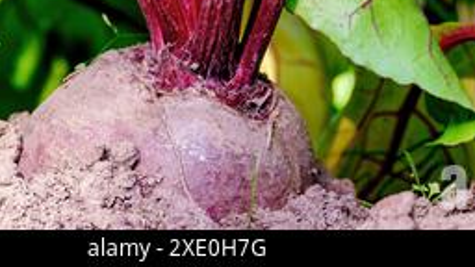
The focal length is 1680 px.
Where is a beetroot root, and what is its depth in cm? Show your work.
Pixel: (171, 136)
Endpoints: (41, 106), (316, 169)
Size in pixels = sqrt((316 - 41)^2 + (169 - 106)^2) = 282 px
Real size: about 7.6 cm
Depth = focal length * real size / size in pixels = 1680 * 7.6 / 282 = 45.3 cm
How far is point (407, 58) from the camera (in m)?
0.511
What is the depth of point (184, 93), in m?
0.463
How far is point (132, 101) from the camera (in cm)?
46.0
